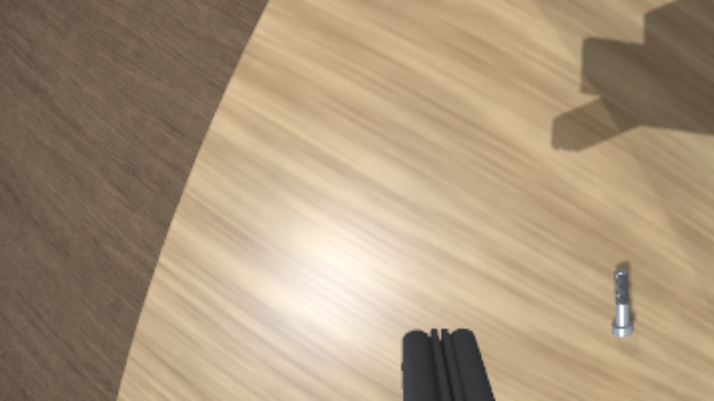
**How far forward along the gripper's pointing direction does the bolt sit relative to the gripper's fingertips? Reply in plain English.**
Looks like 0.073 metres.

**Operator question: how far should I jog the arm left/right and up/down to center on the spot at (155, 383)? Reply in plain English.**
0.142 metres to the left and 0.119 metres down, roughly.

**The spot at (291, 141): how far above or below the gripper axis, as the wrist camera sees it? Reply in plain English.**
That's 0.021 metres up, gripper frame.

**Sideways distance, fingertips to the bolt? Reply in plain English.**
Estimate: 0.085 metres to the right.

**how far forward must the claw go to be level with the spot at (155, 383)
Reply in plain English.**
About 0.120 metres.

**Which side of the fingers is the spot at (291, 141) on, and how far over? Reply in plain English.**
About 0.050 metres to the left.

